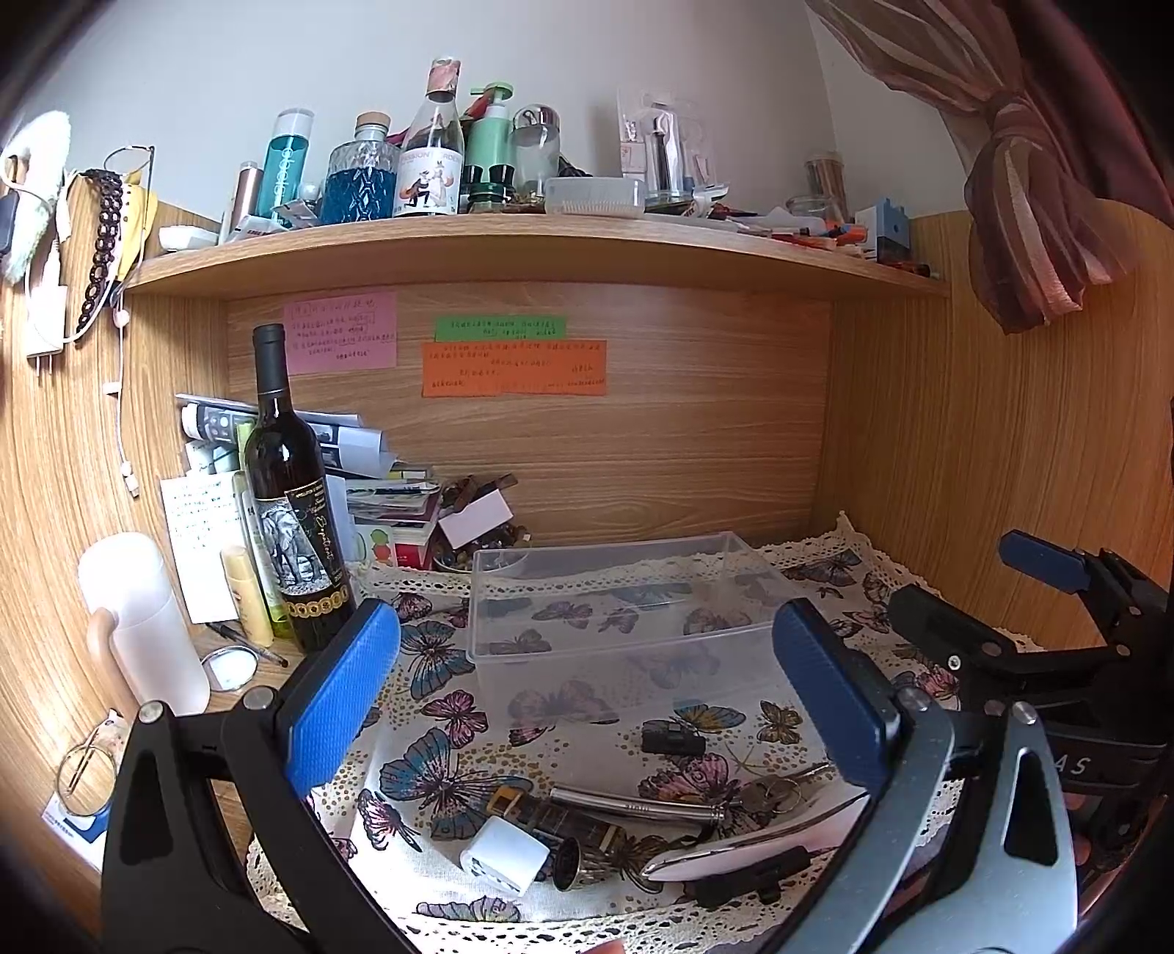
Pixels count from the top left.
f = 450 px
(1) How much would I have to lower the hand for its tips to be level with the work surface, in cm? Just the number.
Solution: 18.3
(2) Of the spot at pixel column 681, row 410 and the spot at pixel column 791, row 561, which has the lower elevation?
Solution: spot at pixel column 791, row 561
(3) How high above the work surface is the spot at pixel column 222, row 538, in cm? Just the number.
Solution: 9.0
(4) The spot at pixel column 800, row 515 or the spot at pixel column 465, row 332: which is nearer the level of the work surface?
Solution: spot at pixel column 800, row 515
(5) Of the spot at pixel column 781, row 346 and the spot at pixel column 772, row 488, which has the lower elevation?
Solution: spot at pixel column 772, row 488
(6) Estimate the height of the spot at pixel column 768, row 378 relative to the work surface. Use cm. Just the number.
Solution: 20.9
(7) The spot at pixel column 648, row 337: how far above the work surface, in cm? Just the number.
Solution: 25.0
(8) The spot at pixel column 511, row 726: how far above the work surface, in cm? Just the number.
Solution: 0.0
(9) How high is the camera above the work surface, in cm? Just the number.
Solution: 25.8
